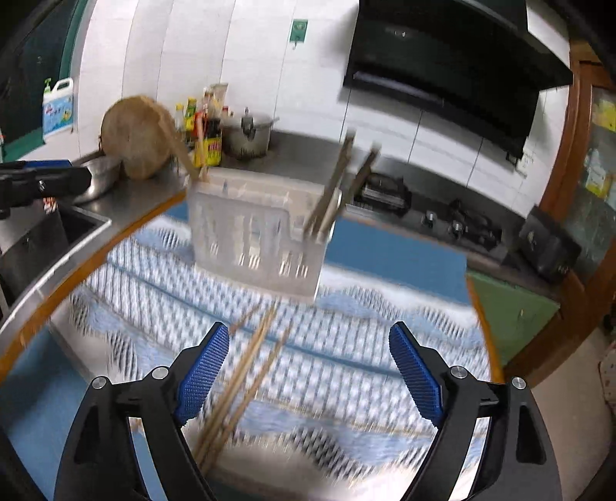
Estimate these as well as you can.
* **the spot at x=228, y=229 z distance from camera:** 28 centimetres
* **viewer distance to the spot at x=457, y=146:** 83 centimetres
* **depth order the spot at x=424, y=251 vs the spot at x=198, y=86 - farther:** the spot at x=198, y=86
* **the spot at x=452, y=256/the spot at x=394, y=161 farther from lens:** the spot at x=394, y=161
* **true distance the spot at x=424, y=251 to the spot at x=198, y=86:** 110 centimetres
* **the spot at x=380, y=269 camera distance:** 41 centimetres
* **3D dist the spot at x=457, y=146 to the spot at x=394, y=161:** 33 centimetres
* **spatial distance the spot at x=228, y=229 to the spot at x=452, y=256:** 46 centimetres
